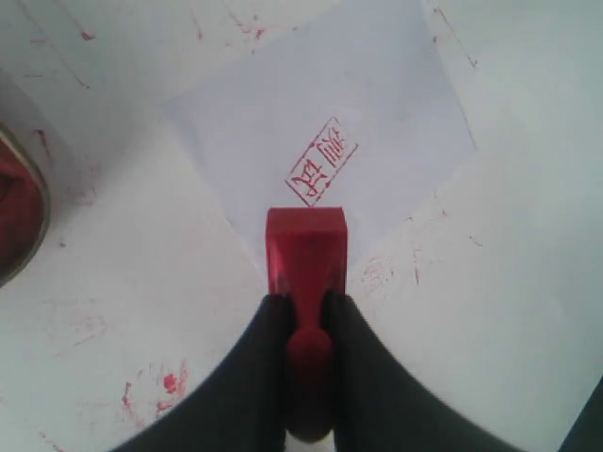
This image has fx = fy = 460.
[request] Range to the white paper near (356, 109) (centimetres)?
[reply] 21.7 centimeters
